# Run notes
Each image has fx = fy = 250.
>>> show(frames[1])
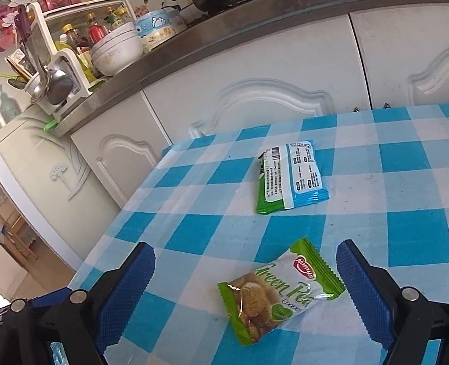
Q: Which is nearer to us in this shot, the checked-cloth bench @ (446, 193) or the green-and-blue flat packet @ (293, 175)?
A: The checked-cloth bench
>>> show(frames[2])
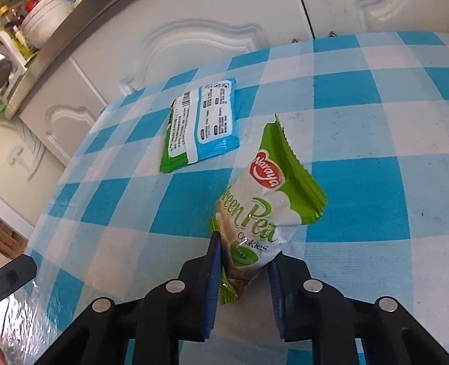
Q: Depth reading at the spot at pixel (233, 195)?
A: 101 millimeters
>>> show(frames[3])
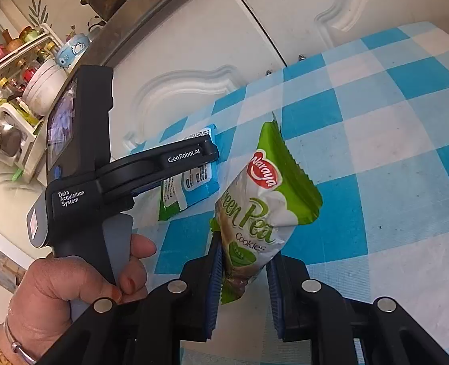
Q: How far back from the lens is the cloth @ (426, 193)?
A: 100 millimeters
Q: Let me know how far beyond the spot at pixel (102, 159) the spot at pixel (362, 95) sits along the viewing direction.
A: 40 millimeters
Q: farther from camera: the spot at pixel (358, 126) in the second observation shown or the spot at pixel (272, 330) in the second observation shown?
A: The spot at pixel (358, 126) in the second observation shown
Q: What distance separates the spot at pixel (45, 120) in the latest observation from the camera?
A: 431 millimeters
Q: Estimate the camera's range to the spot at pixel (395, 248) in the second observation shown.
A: 96 millimeters
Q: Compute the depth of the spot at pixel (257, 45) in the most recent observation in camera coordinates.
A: 297 millimeters
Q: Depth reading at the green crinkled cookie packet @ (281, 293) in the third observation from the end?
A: 149 millimeters
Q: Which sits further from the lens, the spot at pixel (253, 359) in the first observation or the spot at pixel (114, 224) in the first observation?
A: The spot at pixel (114, 224) in the first observation
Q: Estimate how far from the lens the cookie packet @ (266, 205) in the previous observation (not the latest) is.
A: 87 millimeters
